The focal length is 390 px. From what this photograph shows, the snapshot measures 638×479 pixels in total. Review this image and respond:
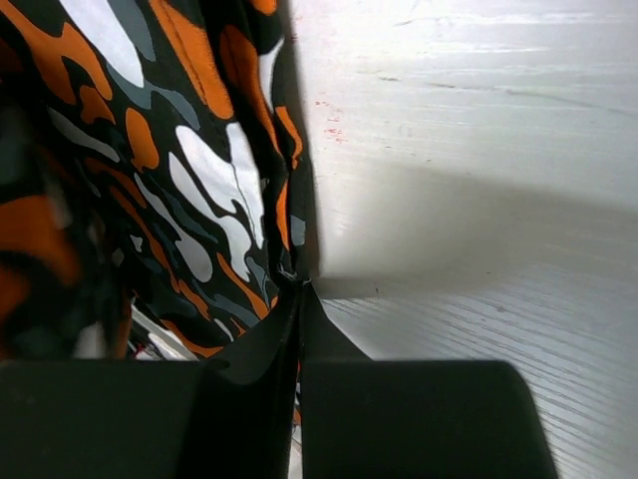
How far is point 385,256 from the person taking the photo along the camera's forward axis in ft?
0.328

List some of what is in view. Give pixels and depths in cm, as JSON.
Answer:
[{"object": "shorts", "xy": [150, 150], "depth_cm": 13.4}]

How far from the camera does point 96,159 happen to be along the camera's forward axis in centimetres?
16.8

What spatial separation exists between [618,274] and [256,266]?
0.344 ft

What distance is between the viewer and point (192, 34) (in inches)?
3.18

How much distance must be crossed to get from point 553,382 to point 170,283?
0.195 metres

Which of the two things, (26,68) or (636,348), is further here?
(26,68)

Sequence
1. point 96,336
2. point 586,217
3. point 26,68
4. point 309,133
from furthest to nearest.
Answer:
point 96,336, point 26,68, point 309,133, point 586,217

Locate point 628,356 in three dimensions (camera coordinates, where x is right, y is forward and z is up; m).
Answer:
(0.064, 0.079, -0.023)

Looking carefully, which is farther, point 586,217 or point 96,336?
point 96,336

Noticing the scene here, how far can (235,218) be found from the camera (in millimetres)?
127

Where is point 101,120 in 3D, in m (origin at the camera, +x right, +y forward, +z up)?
(-0.081, 0.141, 0.047)

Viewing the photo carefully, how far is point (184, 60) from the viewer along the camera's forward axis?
0.292 ft

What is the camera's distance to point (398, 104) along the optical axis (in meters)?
0.073

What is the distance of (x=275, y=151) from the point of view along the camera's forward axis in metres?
0.096

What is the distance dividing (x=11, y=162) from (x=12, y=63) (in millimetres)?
37

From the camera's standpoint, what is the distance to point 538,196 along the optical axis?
0.226 ft

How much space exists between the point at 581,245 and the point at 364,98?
0.049 m
